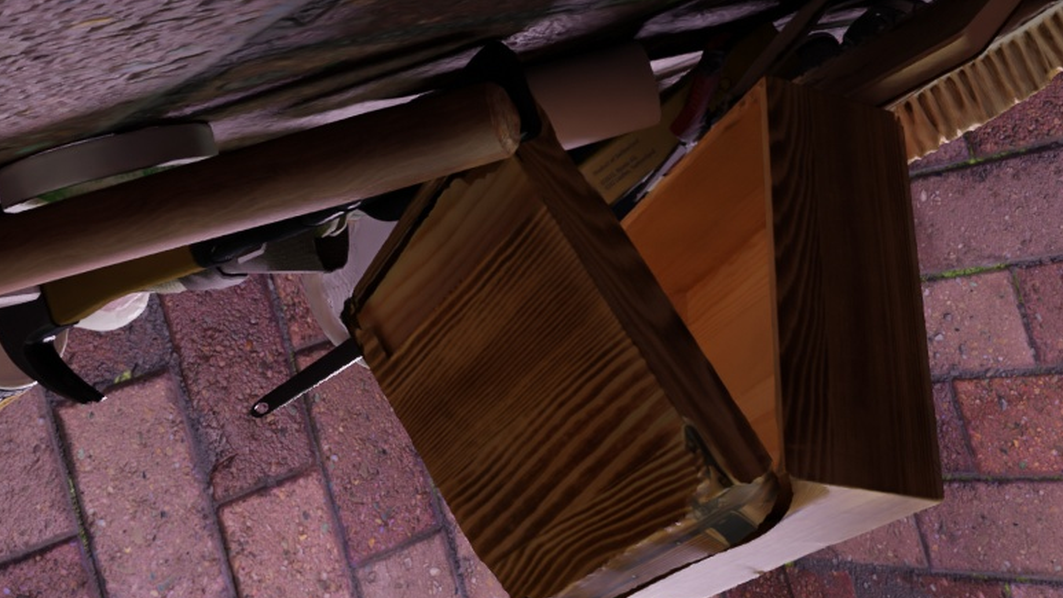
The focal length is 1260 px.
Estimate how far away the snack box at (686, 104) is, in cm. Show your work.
Edge pixels: (585, 177), (777, 33)
True span ≈ 17.0 cm
Apparent span = √((777 - 585)² + (177 - 33)²) = 240 px
Depth = focal length × true span / apparent span = 1260 × 17.0 / 240 = 89.2 cm
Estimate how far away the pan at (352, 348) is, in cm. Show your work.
Edge pixels: (250, 408), (648, 182)
True span ≈ 35.6 cm
Apparent span = √((648 - 250)² + (408 - 182)²) = 458 px
Depth = focal length × true span / apparent span = 1260 × 35.6 / 458 = 97.9 cm
